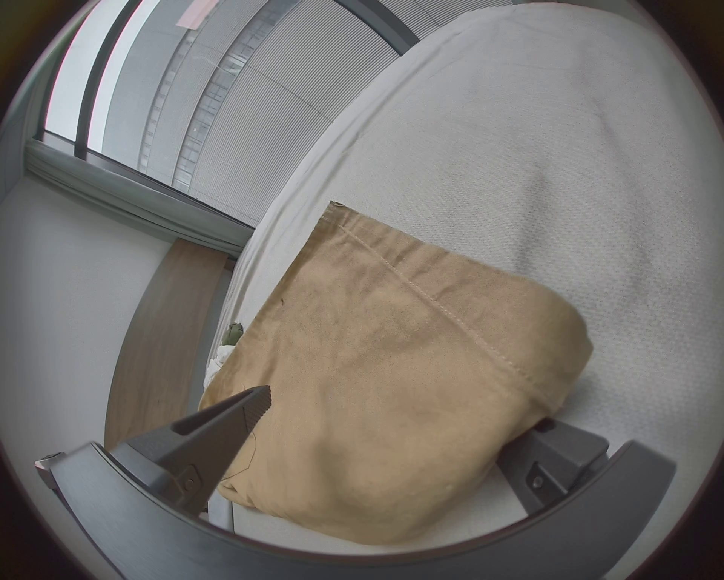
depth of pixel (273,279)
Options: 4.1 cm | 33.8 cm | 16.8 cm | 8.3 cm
33.8 cm
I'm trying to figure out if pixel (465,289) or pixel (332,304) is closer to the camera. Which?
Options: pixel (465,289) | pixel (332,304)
pixel (465,289)
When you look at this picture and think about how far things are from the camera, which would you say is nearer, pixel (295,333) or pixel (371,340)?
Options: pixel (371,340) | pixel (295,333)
pixel (371,340)
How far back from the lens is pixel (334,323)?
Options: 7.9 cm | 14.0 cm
14.0 cm
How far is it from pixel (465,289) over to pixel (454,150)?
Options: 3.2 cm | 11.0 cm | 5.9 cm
11.0 cm
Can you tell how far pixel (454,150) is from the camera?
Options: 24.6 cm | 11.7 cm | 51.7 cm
11.7 cm
